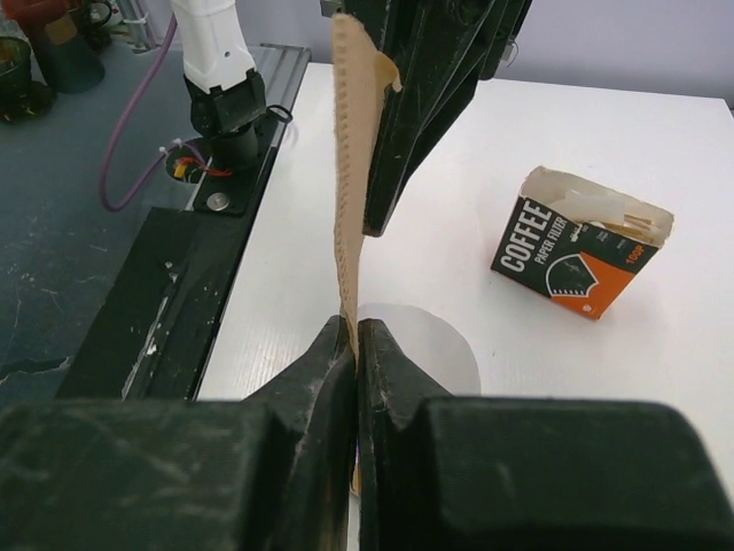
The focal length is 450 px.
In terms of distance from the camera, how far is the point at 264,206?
0.59 m

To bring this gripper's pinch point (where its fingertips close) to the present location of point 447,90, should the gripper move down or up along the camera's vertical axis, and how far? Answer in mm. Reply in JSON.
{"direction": "up", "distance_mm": 83}

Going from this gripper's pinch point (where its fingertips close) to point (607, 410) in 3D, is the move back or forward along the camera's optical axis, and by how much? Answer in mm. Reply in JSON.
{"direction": "back", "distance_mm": 116}

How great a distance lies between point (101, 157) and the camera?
642 mm

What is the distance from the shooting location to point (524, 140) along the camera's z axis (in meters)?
0.67

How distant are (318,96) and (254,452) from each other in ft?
2.48

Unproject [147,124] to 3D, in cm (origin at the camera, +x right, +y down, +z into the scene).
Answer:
(-33.1, -22.4, 68.1)

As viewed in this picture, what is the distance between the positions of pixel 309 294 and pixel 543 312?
0.881 ft

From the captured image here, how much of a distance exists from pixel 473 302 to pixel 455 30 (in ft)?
1.36

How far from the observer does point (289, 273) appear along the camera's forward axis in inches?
21.13

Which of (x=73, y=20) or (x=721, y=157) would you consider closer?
(x=721, y=157)

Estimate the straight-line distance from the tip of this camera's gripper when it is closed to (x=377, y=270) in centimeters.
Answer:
39.3

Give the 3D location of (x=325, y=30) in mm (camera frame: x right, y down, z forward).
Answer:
(-66, -409, 758)

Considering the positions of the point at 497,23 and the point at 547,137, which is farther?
the point at 547,137

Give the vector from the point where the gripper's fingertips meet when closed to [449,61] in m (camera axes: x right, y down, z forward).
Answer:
(0.028, -0.081, -0.017)

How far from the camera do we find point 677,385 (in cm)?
46.6

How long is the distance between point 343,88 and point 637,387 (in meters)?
0.50

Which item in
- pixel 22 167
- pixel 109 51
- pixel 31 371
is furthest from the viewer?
pixel 109 51

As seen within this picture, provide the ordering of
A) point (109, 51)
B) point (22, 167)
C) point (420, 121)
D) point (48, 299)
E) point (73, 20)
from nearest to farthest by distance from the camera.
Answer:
point (420, 121), point (48, 299), point (22, 167), point (73, 20), point (109, 51)

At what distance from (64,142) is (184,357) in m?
0.42

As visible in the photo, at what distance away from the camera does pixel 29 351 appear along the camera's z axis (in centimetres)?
47.8

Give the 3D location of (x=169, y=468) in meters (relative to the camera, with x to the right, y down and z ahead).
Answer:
(-0.013, 0.013, 0.030)

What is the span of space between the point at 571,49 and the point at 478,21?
2.404 ft

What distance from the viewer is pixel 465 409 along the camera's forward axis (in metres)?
0.03

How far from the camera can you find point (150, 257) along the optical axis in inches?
21.37

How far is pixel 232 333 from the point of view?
0.49m

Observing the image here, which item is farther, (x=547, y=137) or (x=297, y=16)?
(x=297, y=16)
